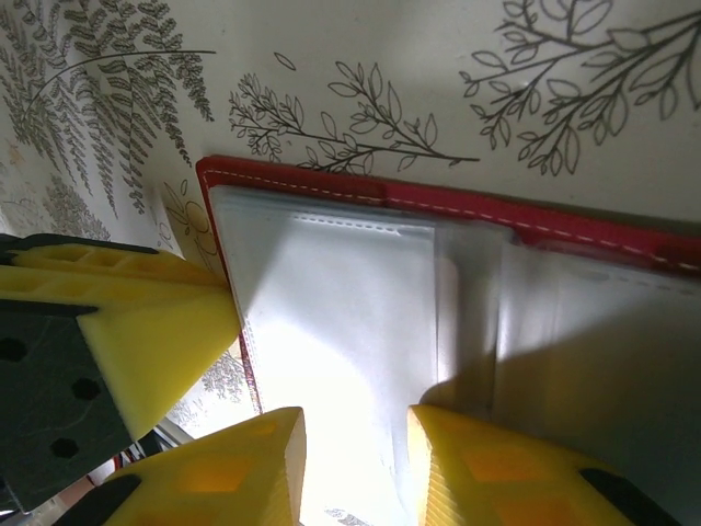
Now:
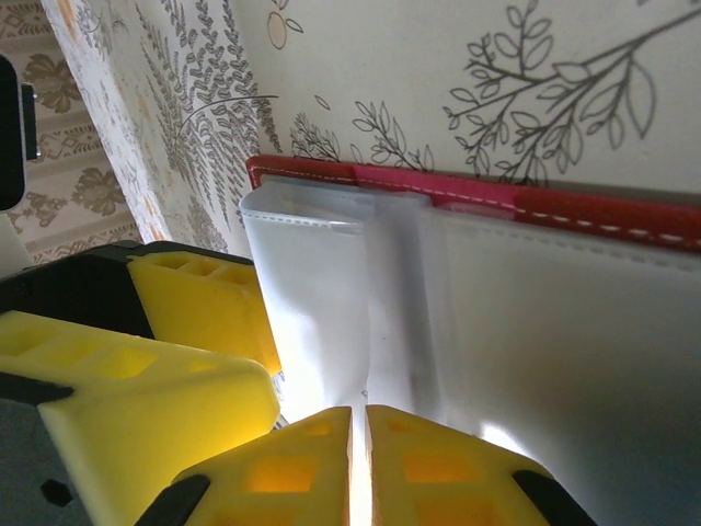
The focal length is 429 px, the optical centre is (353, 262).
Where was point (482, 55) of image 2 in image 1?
[521, 15]
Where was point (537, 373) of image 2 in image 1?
moved
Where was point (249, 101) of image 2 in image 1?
[166, 56]
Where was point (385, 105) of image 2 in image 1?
[378, 67]
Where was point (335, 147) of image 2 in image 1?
[298, 115]
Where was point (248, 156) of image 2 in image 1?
[156, 125]
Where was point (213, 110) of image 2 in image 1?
[102, 66]
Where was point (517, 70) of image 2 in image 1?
[563, 34]
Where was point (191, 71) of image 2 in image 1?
[66, 13]
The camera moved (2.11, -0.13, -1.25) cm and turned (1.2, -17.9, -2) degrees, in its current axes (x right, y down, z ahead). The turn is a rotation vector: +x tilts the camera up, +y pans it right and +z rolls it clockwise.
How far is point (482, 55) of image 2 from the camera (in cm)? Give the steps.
Same point in image 1: (521, 15)
Lens distortion: small
Without the rotation = (521, 15) rotated by (-1.2, 17.9, 2) degrees = (711, -12)
Parallax in x = 711 − 482 = 229 px
Pixels from centre = 711 − 353 = 358 px
Depth = (focal length × move right − pixels from centre × move ahead) ÷ parallax = (429 × 2.11 − 358 × (-1.25)) ÷ 229 = (905.19 − (-447.5)) ÷ 229 = 1352.69 ÷ 229 = 5.9 cm
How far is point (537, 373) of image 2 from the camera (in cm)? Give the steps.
Same point in image 1: it moved, so can't triangulate
Estimated depth ≈ 7.1 cm
